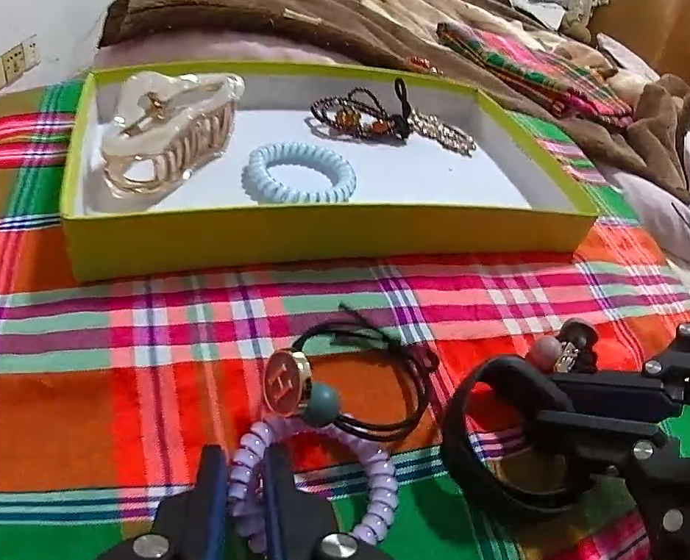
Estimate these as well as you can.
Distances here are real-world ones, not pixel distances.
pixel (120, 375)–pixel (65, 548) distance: 61 millimetres.
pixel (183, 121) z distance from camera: 189 millimetres.
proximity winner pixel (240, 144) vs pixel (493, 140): Pixel (240, 144).
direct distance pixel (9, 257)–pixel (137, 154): 71 millimetres.
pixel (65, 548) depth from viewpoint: 92 millimetres.
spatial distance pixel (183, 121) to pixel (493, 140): 229 millimetres.
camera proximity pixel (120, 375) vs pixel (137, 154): Pixel (120, 375).
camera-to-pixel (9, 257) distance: 154 millimetres.
